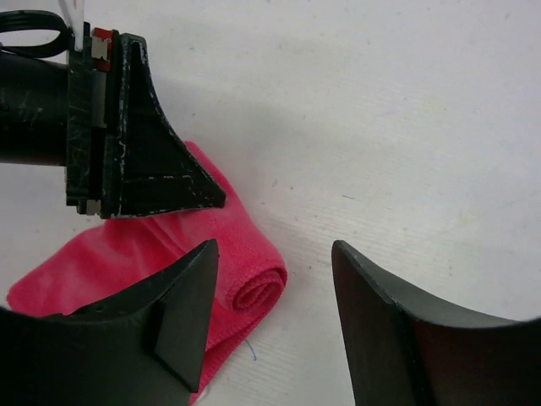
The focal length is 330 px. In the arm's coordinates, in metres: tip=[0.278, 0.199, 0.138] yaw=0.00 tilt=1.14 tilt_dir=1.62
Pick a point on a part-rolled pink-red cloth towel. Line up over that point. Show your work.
Part-rolled pink-red cloth towel: pixel (110, 257)
Going straight down, the gripper lands at: (286, 264)
Offset right in the image ≈ -0.144 m
Offset up in the image ≈ 0.009 m
Image right, in the arm's axes = (cos(yaw), sin(yaw)) = (cos(0.00), sin(0.00)) = (1.000, 0.000)
Image up, in the arm's axes = (-sin(yaw), cos(yaw)) = (0.000, 1.000)
Move = offset right × image right + offset up × image up = -0.144 × (1.000, 0.000) + 0.009 × (0.000, 1.000) = (-0.144, 0.009) m
Target = tip + move = (0.278, 0.199) + (-0.144, 0.009) = (0.134, 0.208) m
Length of the move = √((-0.144)² + 0.009²) = 0.144 m
Lined up before moving (within 0.02 m)? 0.144 ≥ 0.02, so no
